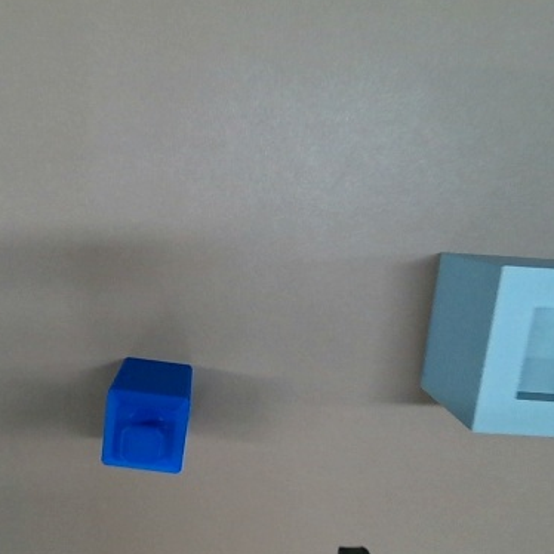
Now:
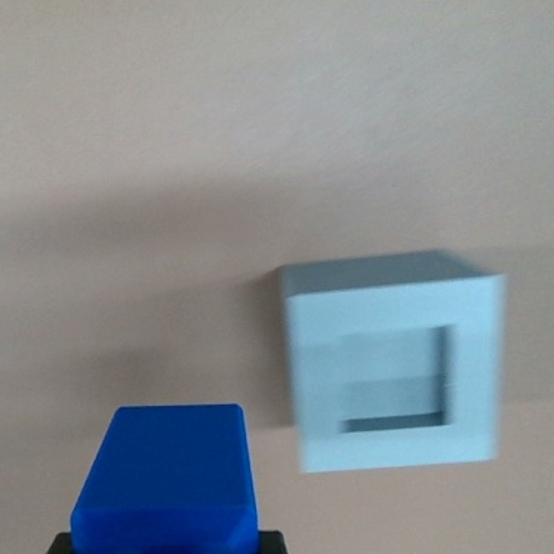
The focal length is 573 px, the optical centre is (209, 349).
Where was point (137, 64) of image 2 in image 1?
[357, 44]
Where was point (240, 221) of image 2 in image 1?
[415, 204]
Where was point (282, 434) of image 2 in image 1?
[404, 411]
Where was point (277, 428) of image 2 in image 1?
[401, 404]
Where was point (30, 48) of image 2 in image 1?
[264, 8]
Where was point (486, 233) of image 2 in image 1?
out of view
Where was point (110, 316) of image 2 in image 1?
[273, 272]
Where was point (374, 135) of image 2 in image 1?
[547, 149]
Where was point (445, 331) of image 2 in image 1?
out of view
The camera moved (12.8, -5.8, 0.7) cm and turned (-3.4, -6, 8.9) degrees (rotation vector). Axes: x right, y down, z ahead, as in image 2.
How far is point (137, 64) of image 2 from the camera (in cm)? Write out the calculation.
In image 1: (357, 44)
Lens distortion: small
With the camera's turn undone = (357, 44) rotated by (3.4, 6, -8.9) degrees = (374, -37)
Shift in x = 374 - 137 = 237 px
Pixels from centre = 374 - 209 = 165 px
Depth = (focal length * move right - pixels from centre * move ahead) / shift = (573 * 12.8 - 165 * 0.7) / 237 = (7334.4 - 115.5) / 237 = 7218.9 / 237 = 30.5 cm
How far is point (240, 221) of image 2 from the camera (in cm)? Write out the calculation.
In image 1: (415, 204)
Lens distortion: small
With the camera's turn undone = (415, 204) rotated by (3.4, 6, -8.9) degrees = (460, 123)
Shift in x = 460 - 240 = 220 px
Pixels from centre = 460 - 209 = 251 px
Depth = (focal length * move right - pixels from centre * move ahead) / shift = (573 * 12.8 - 251 * 0.7) / 220 = (7334.4 - 175.7) / 220 = 7158.7 / 220 = 32.5 cm
